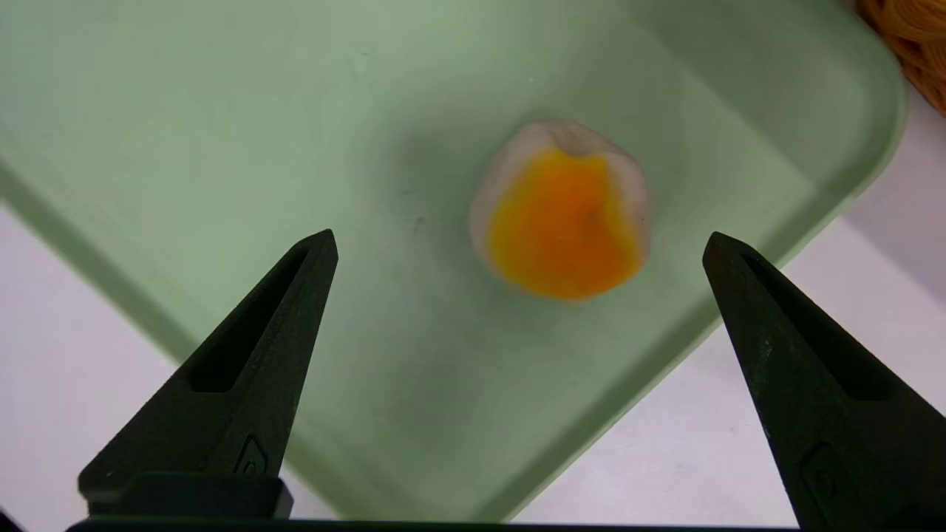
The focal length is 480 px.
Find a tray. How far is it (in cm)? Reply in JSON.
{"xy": [225, 126], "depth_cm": 20.0}
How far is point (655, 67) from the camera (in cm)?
17.8
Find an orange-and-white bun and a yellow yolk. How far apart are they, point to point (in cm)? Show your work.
Orange-and-white bun: pixel (559, 211), depth ≈ 14.6 cm
Yellow yolk: pixel (563, 246), depth ≈ 15.0 cm
Difference across the image ≈ 1.1 cm
Depth difference = 15.0 − 14.6 = 0.4 cm
Distance = √(difference across the image² + depth difference²) = √(1.1² + 0.4²) = 1.2 cm
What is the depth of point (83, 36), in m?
0.202
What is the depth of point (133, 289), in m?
0.214
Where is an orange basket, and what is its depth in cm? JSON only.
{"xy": [907, 30], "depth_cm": 15.2}
